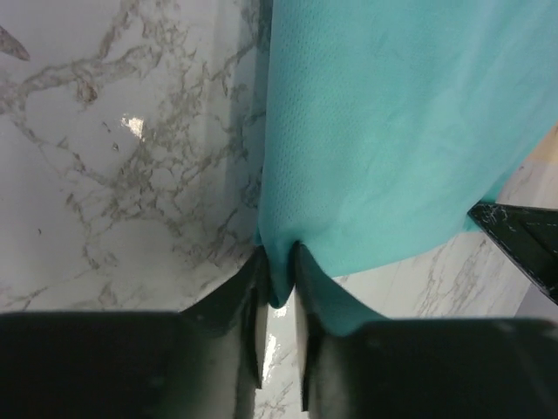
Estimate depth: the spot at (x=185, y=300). It's roughly 136 mm from the lens.
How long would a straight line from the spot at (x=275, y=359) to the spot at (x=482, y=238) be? Close to 260 mm.
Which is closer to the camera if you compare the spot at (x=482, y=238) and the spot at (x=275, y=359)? The closer one is the spot at (x=275, y=359).
